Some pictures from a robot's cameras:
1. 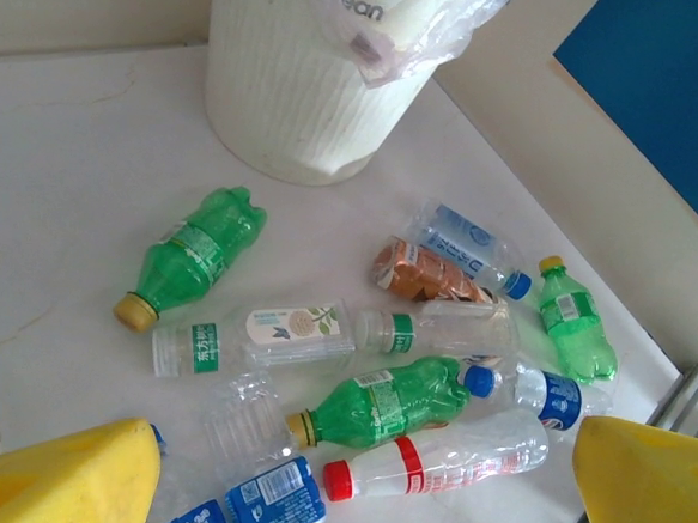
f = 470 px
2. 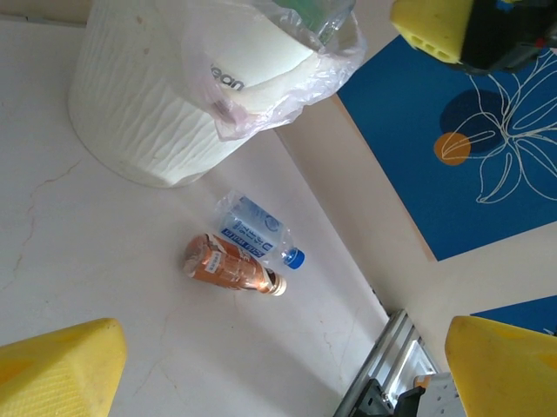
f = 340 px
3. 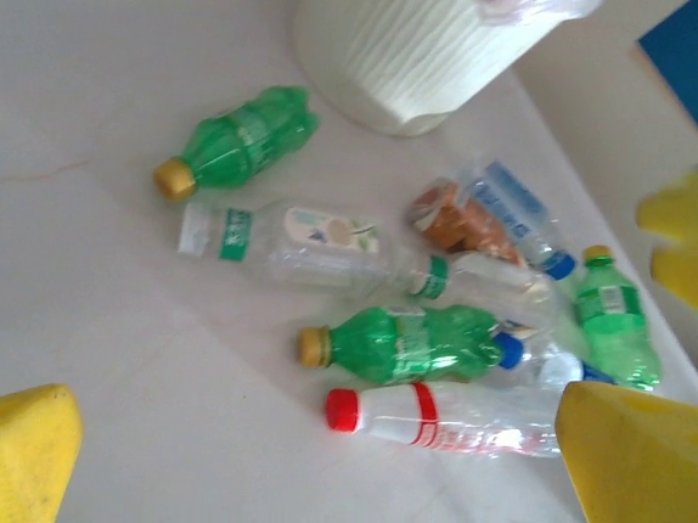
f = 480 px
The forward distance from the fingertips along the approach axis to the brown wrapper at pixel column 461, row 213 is 33.8 cm.
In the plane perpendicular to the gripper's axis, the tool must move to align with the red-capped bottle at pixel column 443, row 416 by 9.6 cm to the right and 20.4 cm down.
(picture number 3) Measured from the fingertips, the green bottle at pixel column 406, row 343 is 27.5 cm away.
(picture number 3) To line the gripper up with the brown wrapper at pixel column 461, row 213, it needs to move 13.7 cm to the right.
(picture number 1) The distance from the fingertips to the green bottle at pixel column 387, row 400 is 30.8 cm.
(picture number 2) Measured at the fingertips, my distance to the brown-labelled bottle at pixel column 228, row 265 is 35.2 cm.
